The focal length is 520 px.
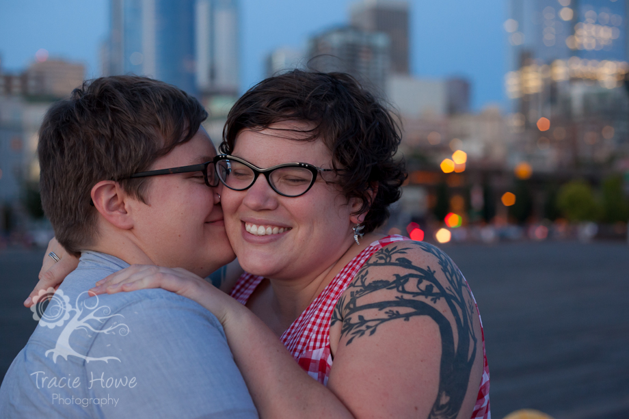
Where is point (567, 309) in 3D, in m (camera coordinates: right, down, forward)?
(5.38, 2.14, 10.97)

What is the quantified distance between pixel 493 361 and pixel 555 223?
71.6 meters

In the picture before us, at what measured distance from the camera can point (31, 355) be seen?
1487 millimetres

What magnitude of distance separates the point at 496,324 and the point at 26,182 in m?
49.6

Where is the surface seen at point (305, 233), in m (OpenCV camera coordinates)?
(-0.04, 0.09, 2.00)

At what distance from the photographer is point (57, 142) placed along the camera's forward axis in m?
1.82

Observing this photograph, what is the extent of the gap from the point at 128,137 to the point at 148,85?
221mm

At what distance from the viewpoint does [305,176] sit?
1.95 meters

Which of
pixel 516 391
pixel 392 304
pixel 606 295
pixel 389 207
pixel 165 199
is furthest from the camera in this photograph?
pixel 606 295

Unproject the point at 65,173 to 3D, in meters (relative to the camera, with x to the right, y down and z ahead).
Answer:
(-0.87, -0.12, 1.81)

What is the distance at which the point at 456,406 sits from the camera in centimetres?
155

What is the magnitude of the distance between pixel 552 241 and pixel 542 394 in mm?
44226

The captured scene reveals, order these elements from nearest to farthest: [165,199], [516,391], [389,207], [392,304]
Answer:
1. [392,304]
2. [165,199]
3. [389,207]
4. [516,391]

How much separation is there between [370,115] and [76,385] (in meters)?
1.38

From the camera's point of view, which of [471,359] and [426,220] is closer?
[471,359]

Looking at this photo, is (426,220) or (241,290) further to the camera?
(426,220)

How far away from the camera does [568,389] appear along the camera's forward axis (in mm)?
5906

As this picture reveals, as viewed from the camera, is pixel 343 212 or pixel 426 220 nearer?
pixel 343 212

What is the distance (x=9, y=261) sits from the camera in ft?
73.5

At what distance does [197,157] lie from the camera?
1.97 meters

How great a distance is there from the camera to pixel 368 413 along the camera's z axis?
56.9 inches

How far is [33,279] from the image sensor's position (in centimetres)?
1552

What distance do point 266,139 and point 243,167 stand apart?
16cm
